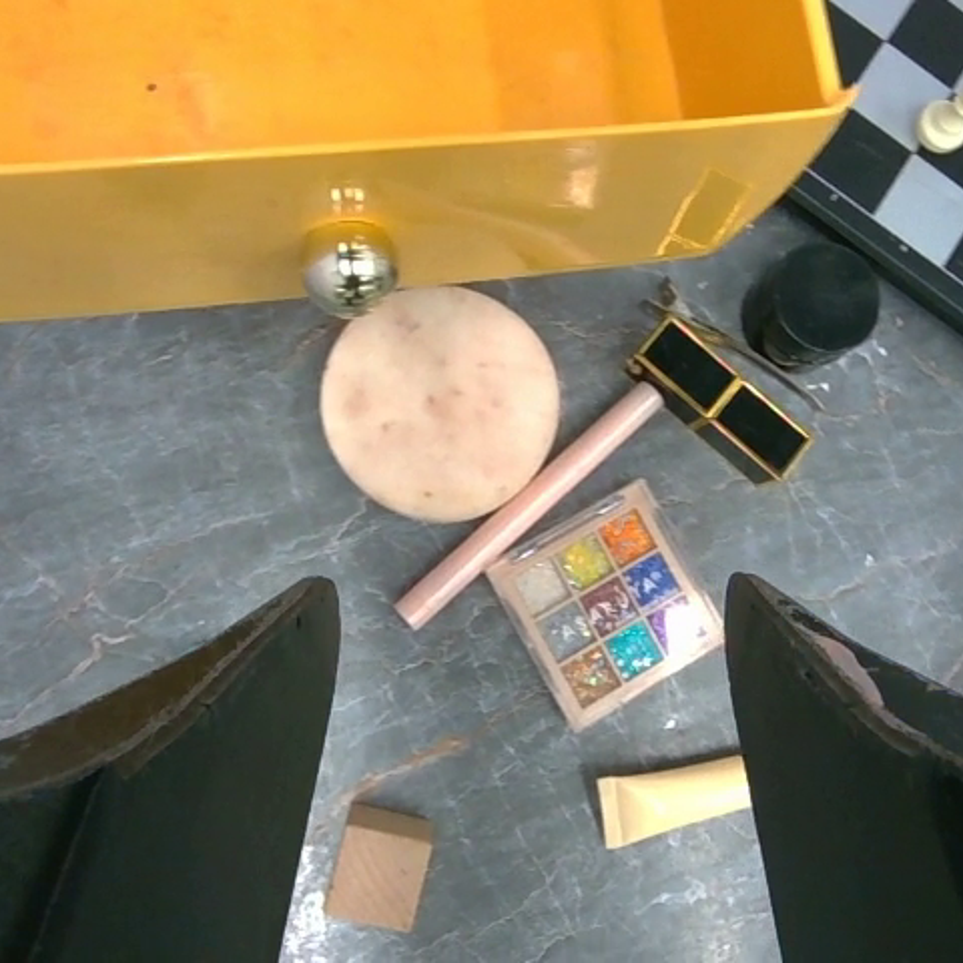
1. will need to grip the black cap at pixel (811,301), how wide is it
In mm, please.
roughly 53 millimetres
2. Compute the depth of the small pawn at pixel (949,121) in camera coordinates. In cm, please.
Maybe 35.0 centimetres.
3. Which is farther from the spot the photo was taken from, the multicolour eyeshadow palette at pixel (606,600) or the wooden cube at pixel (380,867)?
Probably the multicolour eyeshadow palette.
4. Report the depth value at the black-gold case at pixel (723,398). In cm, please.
About 33.0 centimetres from the camera.
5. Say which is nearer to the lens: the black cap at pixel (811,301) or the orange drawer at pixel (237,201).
The nearer one is the orange drawer.
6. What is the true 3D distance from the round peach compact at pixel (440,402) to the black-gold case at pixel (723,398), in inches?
~4.2 inches
